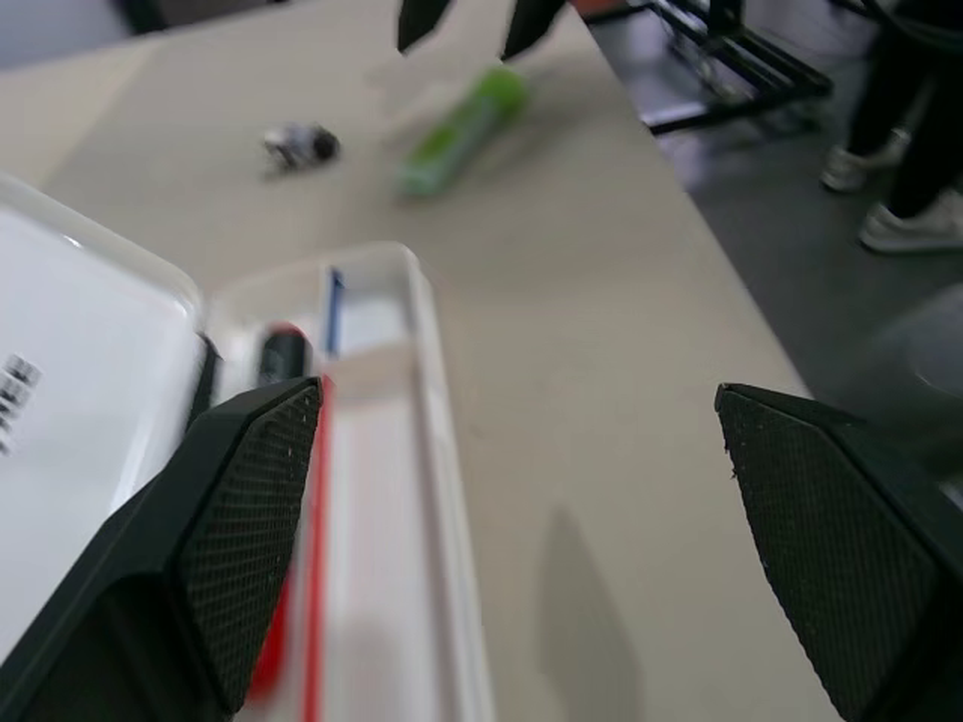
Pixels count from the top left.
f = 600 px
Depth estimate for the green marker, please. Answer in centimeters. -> 31.7 centimeters
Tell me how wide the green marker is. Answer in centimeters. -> 2.3 centimeters
